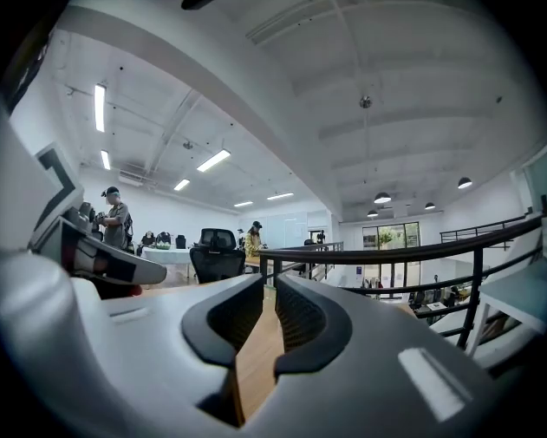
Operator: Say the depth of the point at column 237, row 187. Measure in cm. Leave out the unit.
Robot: 610.9
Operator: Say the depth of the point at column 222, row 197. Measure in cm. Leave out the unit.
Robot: 611.8
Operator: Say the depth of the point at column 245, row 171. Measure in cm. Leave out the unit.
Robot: 479.3
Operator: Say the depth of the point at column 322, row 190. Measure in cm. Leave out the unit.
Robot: 285.3
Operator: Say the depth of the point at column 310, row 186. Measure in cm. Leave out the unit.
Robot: 261.2
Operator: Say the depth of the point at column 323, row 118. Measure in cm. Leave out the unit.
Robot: 240.8
